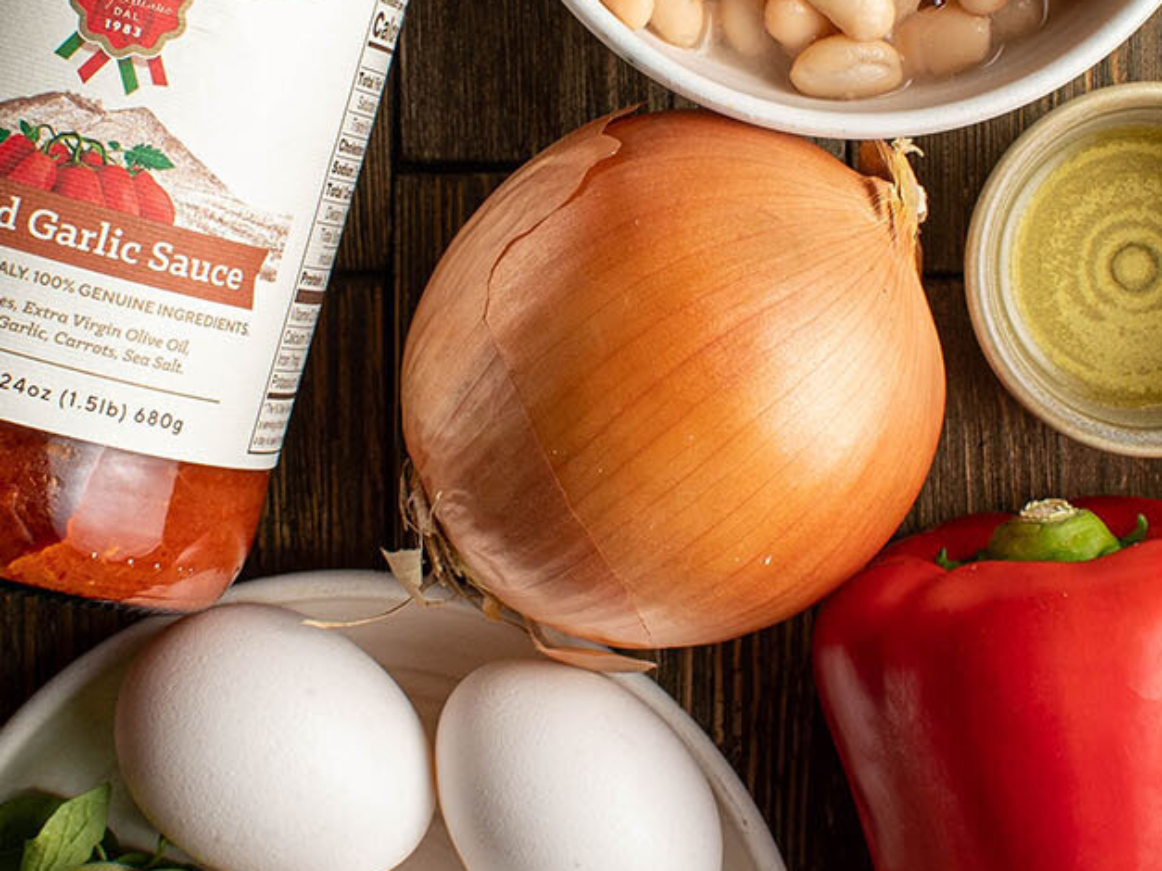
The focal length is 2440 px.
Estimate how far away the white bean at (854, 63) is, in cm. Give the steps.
Endpoints: (790, 67), (904, 67)
Physical size ≈ 2.0 cm
Size in the image = 904 - 790 = 114 px
Distance from the camera = focal length · physical size / size in the image = 2440 · 2.0 / 114 = 42.8 cm
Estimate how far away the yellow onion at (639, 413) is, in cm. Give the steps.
Endpoints: (399, 383), (944, 379)
Physical size ≈ 9.3 cm
Size in the image = √((944 - 399)² + (383 - 379)²) = 545 px
Distance from the camera = focal length · physical size / size in the image = 2440 · 9.3 / 545 = 41.6 cm
